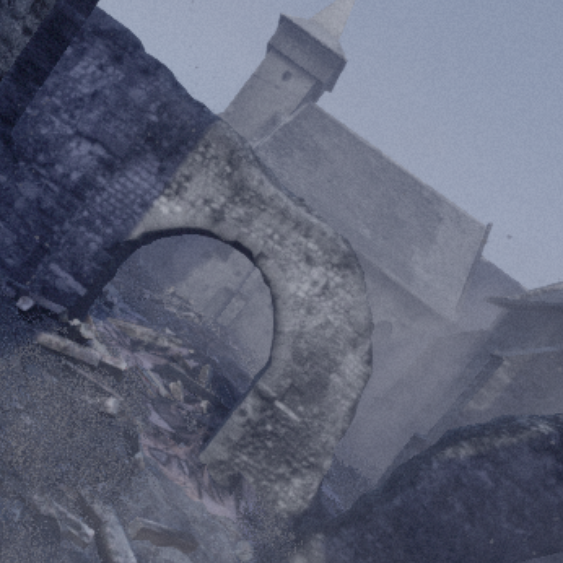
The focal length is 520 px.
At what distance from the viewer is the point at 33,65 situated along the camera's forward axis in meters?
5.22

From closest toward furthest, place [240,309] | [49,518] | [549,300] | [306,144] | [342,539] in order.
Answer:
1. [49,518]
2. [342,539]
3. [549,300]
4. [240,309]
5. [306,144]

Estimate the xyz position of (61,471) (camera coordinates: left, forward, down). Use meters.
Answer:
(2.02, 4.51, 1.73)

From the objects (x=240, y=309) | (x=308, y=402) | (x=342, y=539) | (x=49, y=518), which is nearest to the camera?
(x=49, y=518)

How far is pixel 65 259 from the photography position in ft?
25.1

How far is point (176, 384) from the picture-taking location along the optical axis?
31.8ft

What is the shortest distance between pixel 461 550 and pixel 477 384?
8155 millimetres

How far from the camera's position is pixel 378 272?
26.7 m

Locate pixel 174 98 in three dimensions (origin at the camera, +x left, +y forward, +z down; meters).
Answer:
(1.67, 7.81, -2.81)

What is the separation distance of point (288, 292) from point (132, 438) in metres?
2.97

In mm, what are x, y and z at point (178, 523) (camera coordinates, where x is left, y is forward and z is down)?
(1164, 5631, 2656)

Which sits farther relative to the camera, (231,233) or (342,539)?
(231,233)

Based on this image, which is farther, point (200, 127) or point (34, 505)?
point (200, 127)

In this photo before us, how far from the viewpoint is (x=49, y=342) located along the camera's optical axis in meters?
6.65

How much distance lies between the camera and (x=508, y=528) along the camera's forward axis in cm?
642

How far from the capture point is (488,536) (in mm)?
6427

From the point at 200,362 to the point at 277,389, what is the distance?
4248mm

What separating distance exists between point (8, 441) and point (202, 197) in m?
4.50

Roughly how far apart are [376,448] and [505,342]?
539cm

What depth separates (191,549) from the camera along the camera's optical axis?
526 centimetres

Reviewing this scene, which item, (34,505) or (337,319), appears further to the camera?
(337,319)

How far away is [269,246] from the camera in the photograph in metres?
7.69

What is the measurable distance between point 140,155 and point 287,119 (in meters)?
22.5
